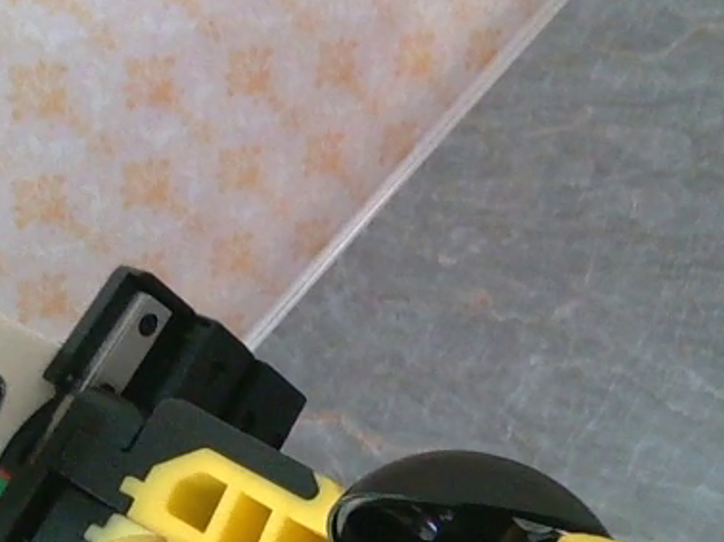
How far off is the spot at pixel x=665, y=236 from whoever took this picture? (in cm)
54.9cm.

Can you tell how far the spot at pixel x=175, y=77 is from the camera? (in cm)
67.4cm.

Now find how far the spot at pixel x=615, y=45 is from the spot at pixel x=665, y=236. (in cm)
22.7cm.

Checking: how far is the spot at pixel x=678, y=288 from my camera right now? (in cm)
52.1cm.

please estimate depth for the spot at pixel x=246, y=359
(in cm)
20.5cm.

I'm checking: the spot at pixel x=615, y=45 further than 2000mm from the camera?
No.

